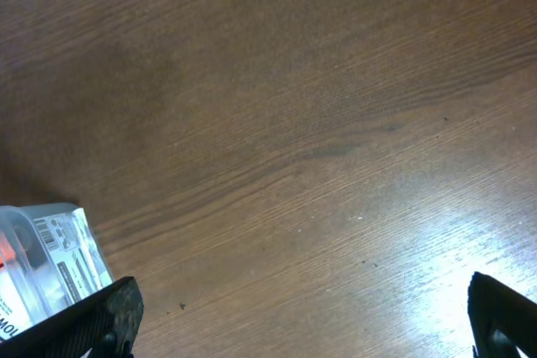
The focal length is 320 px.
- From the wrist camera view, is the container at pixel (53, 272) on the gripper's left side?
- yes
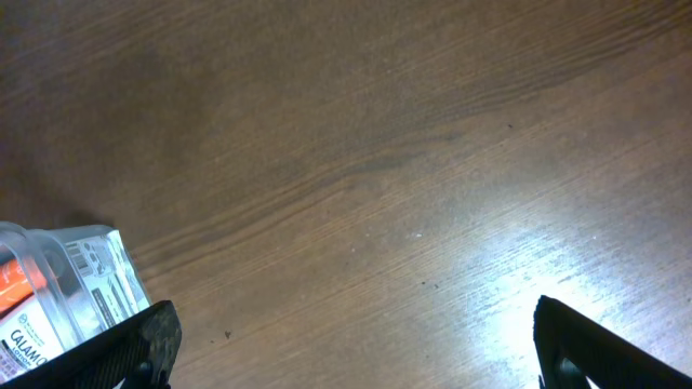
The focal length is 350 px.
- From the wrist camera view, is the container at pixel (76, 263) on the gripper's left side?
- yes
